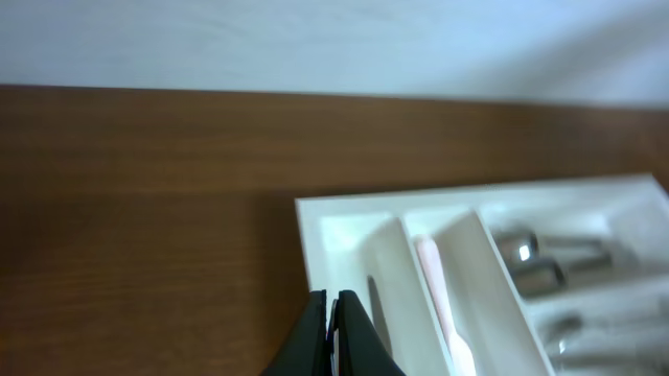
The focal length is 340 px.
Between the spot at (635, 143) and the spot at (119, 103), which is at greater depth?
Options: the spot at (119, 103) | the spot at (635, 143)
the spot at (635, 143)
Between the spot at (280, 135) and the spot at (136, 225), which is at greater depth?
Options: the spot at (136, 225) | the spot at (280, 135)
the spot at (280, 135)
Between the spot at (511, 358) and the spot at (645, 141), which is at greater depth?
Options: the spot at (645, 141) | the spot at (511, 358)
the spot at (645, 141)
How far does the camera sit from the spot at (504, 42)?
Options: 12 centimetres | 44 centimetres | 6 centimetres | 23 centimetres
44 centimetres
need distance the spot at (504, 42) to the spot at (511, 358)
Options: 37 centimetres | 55 centimetres
37 centimetres
